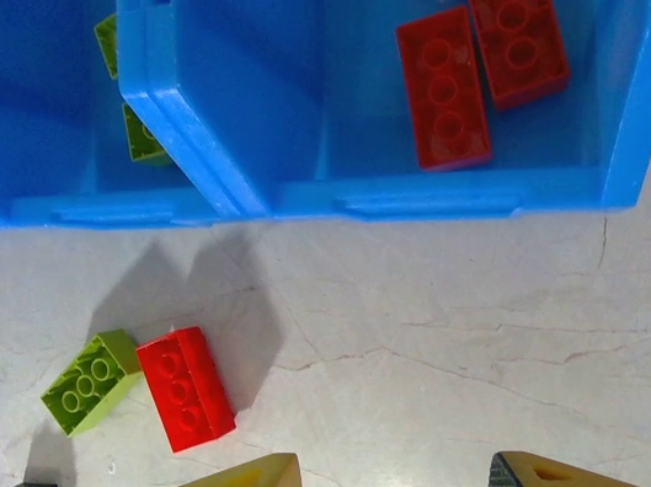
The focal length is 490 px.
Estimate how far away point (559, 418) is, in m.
0.23
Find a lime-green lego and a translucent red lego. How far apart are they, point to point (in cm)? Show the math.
Lime-green lego: pixel (100, 378), depth ≈ 28.5 cm
Translucent red lego: pixel (436, 43), depth ≈ 21.0 cm
Gap across the image ≈ 24.9 cm
Depth gap = 28.5 − 21.0 = 7.5 cm
Distance = √(gap across the image² + depth gap²) = √(24.9² + 7.5²) = 26.0 cm
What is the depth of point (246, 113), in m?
0.18
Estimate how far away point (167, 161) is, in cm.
26.8
